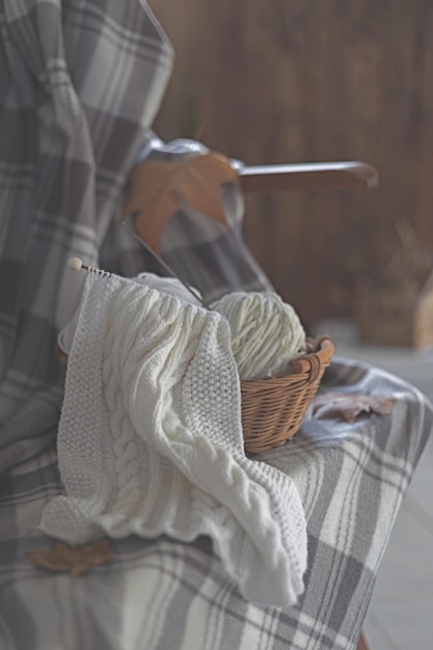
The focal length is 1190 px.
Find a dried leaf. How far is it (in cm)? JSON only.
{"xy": [174, 188], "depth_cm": 148.3}
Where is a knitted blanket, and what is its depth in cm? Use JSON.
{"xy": [168, 440], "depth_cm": 111.5}
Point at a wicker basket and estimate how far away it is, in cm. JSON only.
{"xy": [278, 397], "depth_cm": 120.6}
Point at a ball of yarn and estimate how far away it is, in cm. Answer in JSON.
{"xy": [262, 332], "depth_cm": 121.5}
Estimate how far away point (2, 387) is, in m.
1.373
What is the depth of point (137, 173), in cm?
150.0
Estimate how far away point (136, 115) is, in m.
1.498
